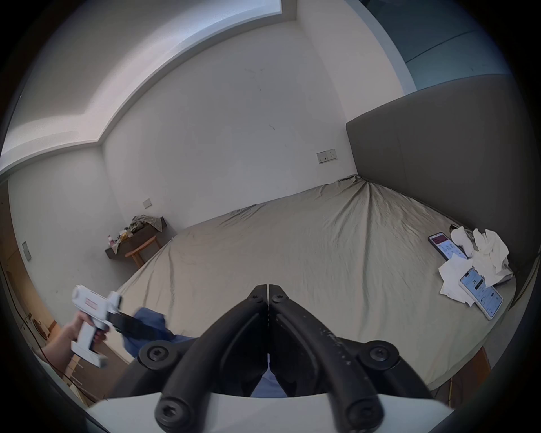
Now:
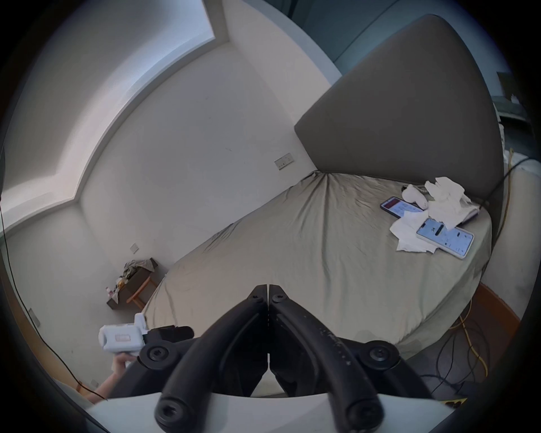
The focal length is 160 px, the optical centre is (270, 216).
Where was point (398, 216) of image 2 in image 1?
[446, 258]
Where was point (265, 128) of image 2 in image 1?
[316, 117]
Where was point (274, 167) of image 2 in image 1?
[315, 159]
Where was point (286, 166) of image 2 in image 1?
[328, 161]
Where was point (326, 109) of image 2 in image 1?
[394, 117]
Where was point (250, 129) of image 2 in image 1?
[300, 113]
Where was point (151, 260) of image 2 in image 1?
[162, 219]
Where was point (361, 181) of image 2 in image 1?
[408, 203]
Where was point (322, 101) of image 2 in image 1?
[391, 107]
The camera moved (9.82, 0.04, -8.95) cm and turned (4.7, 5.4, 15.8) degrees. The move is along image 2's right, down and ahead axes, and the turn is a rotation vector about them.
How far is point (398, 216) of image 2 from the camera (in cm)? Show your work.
Match in image 1: (446, 258)
Lens distortion: too large to triangulate
Depth by eye: about 39.7 cm
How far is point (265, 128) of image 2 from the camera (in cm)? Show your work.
Match in image 1: (316, 117)
Lens distortion: too large to triangulate
Depth by eye: about 140.1 cm
